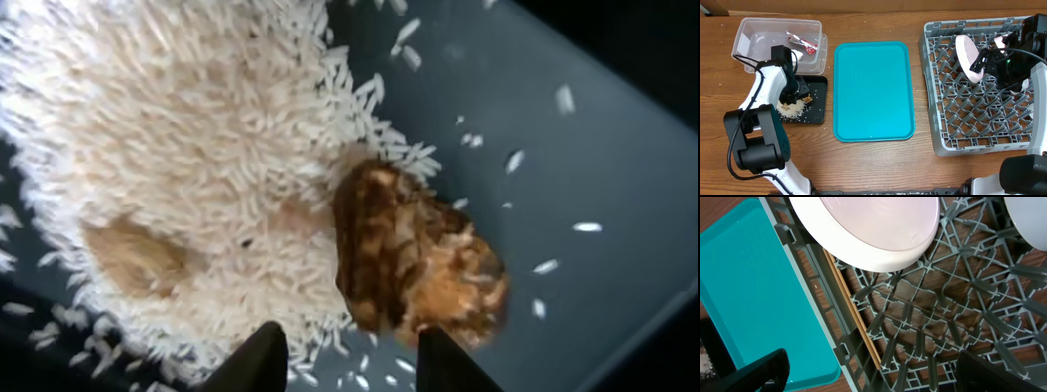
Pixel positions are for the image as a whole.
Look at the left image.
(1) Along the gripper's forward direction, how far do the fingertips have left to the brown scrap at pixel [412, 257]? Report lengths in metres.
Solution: approx. 0.007 m
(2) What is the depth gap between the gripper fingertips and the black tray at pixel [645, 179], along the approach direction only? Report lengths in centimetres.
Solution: approx. 3.3 cm
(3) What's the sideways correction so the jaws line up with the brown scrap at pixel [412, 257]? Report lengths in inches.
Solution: right: 0.5 in
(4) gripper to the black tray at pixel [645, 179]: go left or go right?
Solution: right
